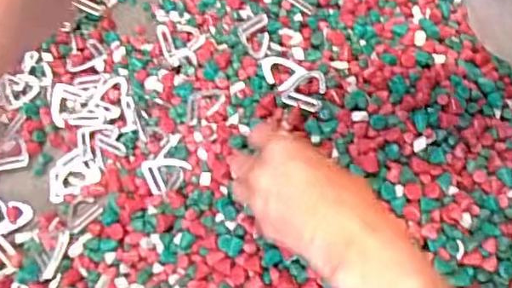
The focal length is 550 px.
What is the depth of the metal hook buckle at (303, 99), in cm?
48.9
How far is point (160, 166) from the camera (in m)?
0.50
